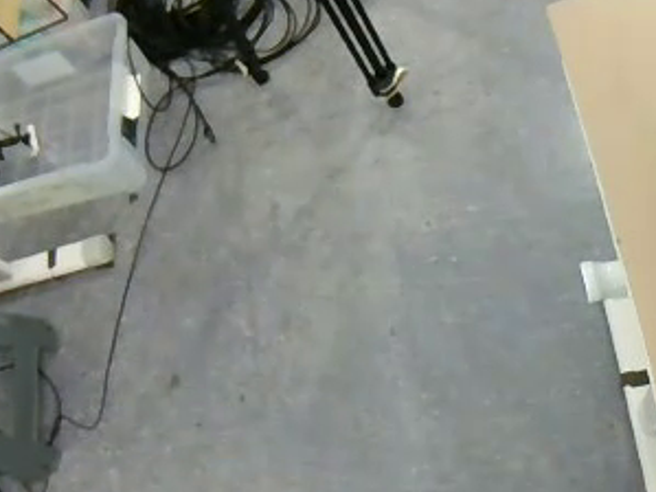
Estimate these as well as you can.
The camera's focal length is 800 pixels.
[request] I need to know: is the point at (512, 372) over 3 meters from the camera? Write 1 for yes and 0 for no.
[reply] 0
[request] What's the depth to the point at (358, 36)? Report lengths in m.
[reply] Around 1.344 meters.
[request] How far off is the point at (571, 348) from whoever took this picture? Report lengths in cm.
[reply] Close to 129.4 centimeters.
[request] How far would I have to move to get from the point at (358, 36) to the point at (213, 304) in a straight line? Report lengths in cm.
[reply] Estimated: 57.2 centimeters.
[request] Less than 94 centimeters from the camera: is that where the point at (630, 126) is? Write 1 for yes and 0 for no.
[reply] 1
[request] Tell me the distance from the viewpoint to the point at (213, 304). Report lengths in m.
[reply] It's about 1.527 meters away.
